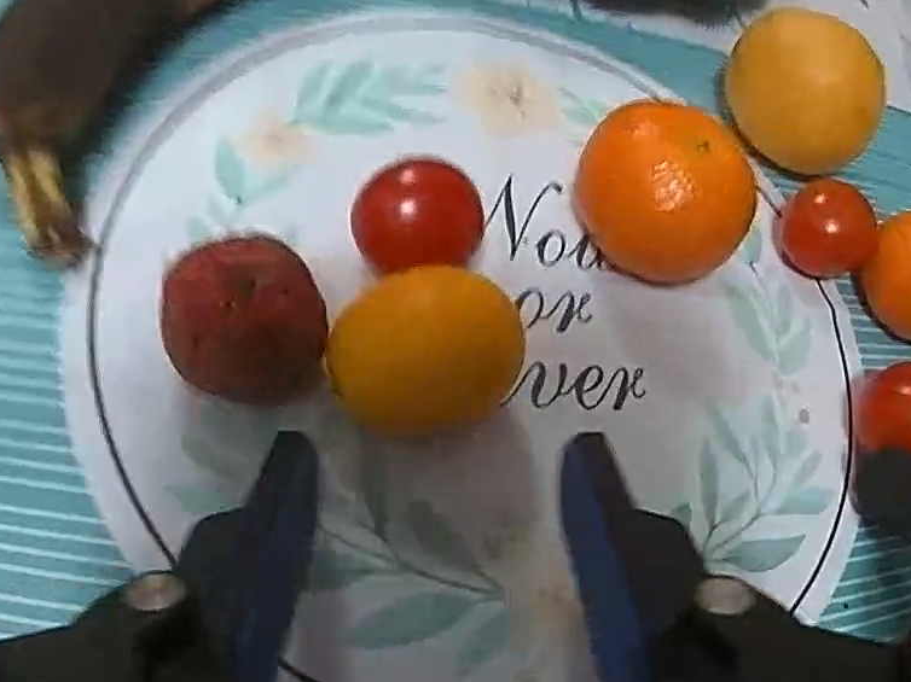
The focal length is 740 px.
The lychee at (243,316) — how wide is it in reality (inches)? 1.2 inches, roughly.
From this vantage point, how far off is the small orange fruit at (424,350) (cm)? The small orange fruit at (424,350) sits about 12.6 centimetres away.
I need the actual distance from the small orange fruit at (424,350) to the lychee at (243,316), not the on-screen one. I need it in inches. About 1.2 inches.
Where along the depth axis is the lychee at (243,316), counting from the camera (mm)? 124 millimetres or so.
